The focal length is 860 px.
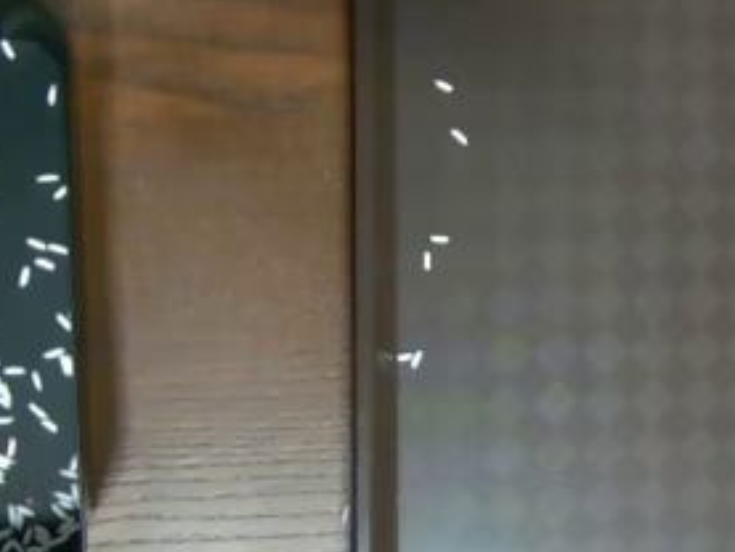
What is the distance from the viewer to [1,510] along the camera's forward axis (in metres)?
0.279

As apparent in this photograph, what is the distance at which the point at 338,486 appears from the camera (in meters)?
0.292

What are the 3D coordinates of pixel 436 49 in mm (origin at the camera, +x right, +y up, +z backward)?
(24, 76, -289)

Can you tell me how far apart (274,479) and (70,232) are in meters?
0.104

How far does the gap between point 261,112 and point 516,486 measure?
0.503ft

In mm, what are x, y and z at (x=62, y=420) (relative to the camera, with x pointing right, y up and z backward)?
(-97, -46, -280)

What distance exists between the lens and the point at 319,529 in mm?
292

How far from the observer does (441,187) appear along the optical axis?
0.952ft

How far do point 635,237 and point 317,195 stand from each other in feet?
0.365

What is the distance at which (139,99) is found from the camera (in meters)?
0.284

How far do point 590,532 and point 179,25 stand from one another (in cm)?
22.1

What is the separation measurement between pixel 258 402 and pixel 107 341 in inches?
2.08

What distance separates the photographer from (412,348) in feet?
0.953

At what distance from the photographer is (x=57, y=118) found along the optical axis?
0.279m

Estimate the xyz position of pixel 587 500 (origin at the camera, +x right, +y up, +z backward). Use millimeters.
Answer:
(77, -78, -297)

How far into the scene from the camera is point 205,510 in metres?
0.289

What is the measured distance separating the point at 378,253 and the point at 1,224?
120 millimetres

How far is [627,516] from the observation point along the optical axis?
299mm
